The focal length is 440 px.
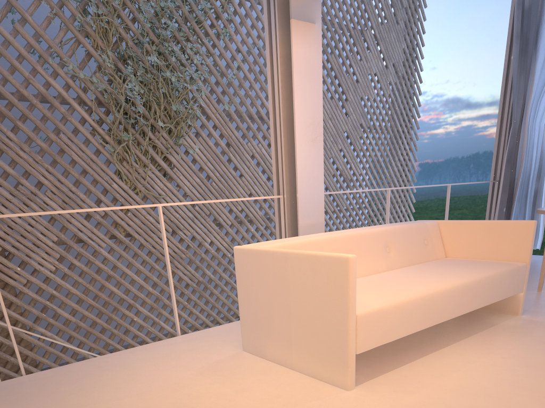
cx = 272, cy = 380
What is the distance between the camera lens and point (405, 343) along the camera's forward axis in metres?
1.48

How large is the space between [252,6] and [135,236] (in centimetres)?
198

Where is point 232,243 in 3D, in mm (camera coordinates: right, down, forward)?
(-327, -1110, 3563)

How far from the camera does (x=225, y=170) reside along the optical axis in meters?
3.35

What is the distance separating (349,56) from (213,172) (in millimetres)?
1938

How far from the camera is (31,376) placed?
1.41 m

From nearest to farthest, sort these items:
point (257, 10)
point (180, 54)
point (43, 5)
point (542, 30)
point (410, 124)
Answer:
point (542, 30) → point (180, 54) → point (257, 10) → point (43, 5) → point (410, 124)

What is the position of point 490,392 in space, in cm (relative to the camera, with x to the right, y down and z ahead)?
(55, 3, 110)

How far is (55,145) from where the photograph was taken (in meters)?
3.75

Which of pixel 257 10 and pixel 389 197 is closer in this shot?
pixel 389 197

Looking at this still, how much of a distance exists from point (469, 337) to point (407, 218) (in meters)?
4.33

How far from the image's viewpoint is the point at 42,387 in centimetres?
132

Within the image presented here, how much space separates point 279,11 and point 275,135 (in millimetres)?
400

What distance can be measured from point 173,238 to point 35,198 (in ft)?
3.03

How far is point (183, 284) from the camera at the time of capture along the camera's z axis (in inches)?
191

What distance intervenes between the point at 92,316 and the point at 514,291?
2.45m

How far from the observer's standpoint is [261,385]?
4.03 feet

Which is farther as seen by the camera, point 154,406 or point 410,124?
point 410,124

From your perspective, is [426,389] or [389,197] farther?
[389,197]

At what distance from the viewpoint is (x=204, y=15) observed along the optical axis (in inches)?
114

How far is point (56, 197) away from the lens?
258 centimetres

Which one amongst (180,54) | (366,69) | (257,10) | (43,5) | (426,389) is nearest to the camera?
(426,389)

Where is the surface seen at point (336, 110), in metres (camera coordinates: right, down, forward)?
(0.59, -2.49, 4.04)
